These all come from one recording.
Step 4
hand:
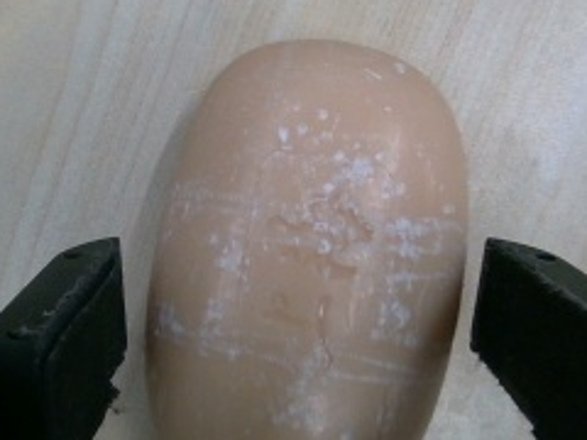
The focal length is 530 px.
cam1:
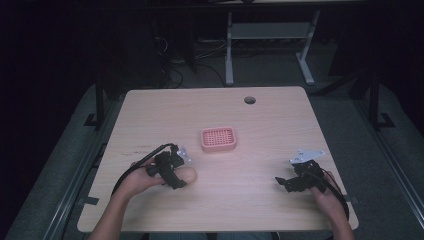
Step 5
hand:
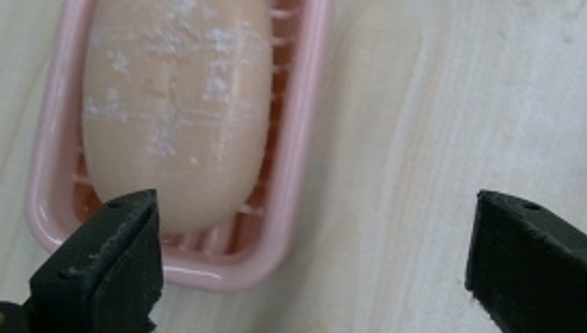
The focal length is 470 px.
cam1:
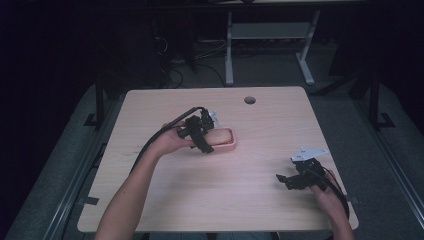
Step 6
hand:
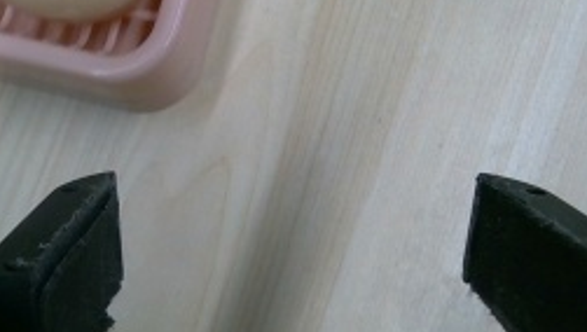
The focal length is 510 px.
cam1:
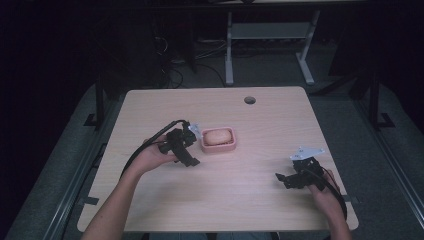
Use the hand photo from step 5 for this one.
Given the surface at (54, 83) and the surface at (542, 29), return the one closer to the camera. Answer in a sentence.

Weighing the surface at (54, 83) against the surface at (542, 29) for camera distance, the nearer is the surface at (54, 83).

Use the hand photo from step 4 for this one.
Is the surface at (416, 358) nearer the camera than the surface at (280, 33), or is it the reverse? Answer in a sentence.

When the surface at (416, 358) and the surface at (280, 33) are compared by distance to the camera, the closer is the surface at (416, 358).

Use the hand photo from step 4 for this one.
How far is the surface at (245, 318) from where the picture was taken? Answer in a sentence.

The distance between the lens and the surface at (245, 318) is 9.2 cm.

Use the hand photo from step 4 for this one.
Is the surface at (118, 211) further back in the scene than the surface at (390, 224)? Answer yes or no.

Yes.

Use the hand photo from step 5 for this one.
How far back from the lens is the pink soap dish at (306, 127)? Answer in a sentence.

The distance from the camera to the pink soap dish at (306, 127) comes out to 14.4 cm.

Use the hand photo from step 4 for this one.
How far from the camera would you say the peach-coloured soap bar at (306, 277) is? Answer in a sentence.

The peach-coloured soap bar at (306, 277) lies at roughly 9.2 cm from the camera.

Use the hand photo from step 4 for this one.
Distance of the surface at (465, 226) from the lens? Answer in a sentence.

The picture puts the surface at (465, 226) at a depth of 8.8 cm.

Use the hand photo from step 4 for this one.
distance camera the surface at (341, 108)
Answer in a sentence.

The estimated depth of the surface at (341, 108) from the camera is 9.6 cm.

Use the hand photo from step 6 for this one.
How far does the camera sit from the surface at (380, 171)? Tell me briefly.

The depth of the surface at (380, 171) is 17.1 cm.

